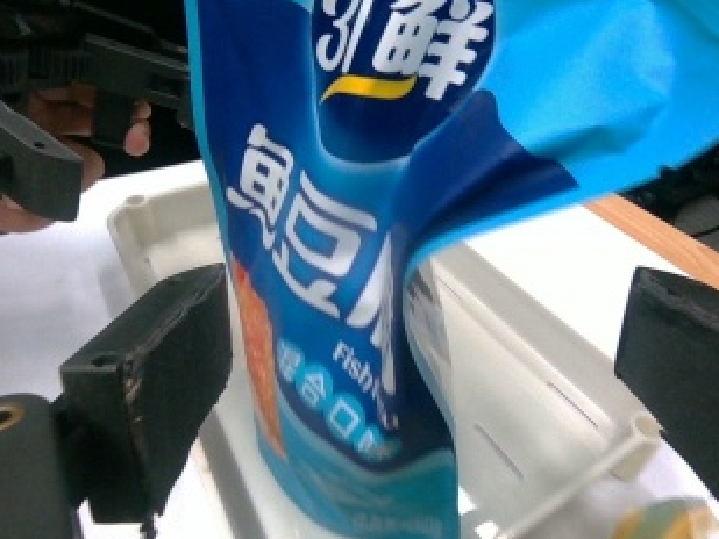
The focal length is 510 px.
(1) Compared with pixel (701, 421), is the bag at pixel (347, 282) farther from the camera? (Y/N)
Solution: Y
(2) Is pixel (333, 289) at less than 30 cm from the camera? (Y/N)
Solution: Y
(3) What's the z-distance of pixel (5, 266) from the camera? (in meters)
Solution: 0.363 m
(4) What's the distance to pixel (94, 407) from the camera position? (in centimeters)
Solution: 6.3 cm
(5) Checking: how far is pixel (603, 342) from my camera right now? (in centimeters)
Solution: 31.9 cm
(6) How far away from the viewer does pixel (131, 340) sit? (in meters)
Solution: 0.069 m
